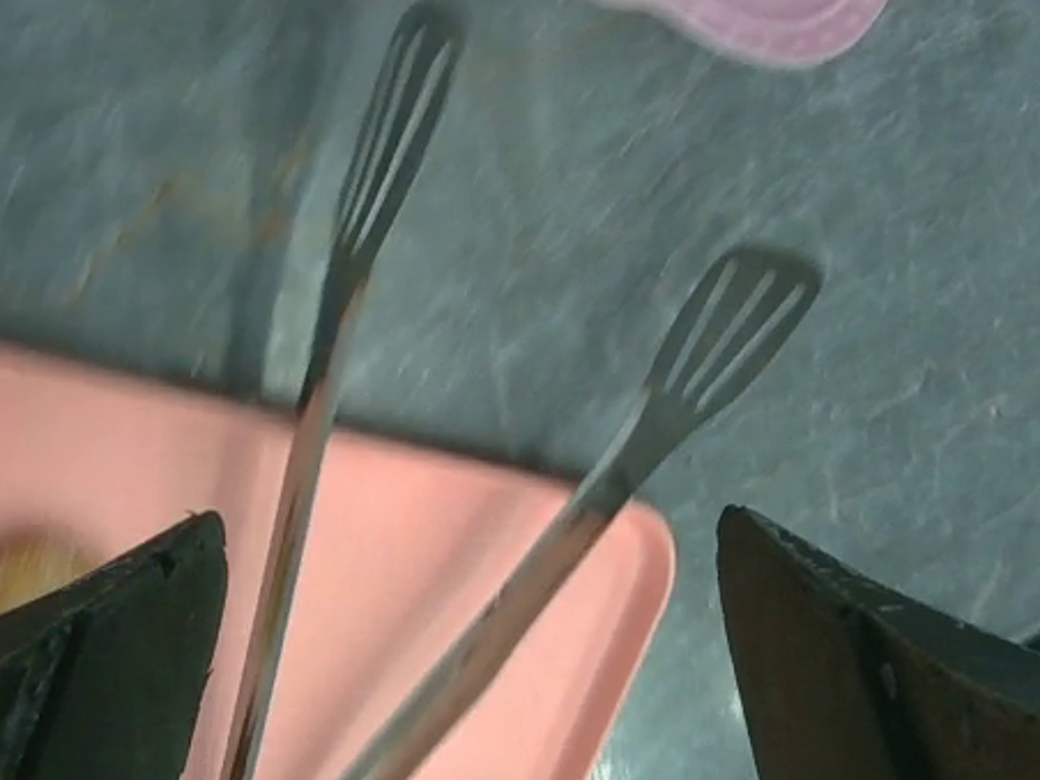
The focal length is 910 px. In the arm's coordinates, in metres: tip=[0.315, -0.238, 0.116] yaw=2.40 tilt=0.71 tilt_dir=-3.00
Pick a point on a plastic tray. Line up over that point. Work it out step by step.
Plastic tray: pixel (24, 438)
Where the gripper would land: (277, 375)
Gap right in the image ≈ -0.061 m
Gap up in the image ≈ -0.006 m
Image right, in the arm's axes = (cos(yaw), sin(yaw)) = (cos(2.40), sin(2.40)) = (-0.737, 0.675)
Image up, in the arm's axes = (-sin(yaw), cos(yaw)) = (-0.675, -0.737)
Move = gap right · image right + gap up · image up = -0.061 · (-0.737, 0.675) + (-0.006) · (-0.675, -0.737) = (0.049, -0.037) m
Target = tip + move = (0.315, -0.238) + (0.049, -0.037) = (0.364, -0.275) m
Length of the move = √(0.049² + (-0.037)²) = 0.061 m
Lined up already (within 0.02 m)? 0.061 ≥ 0.02, so no
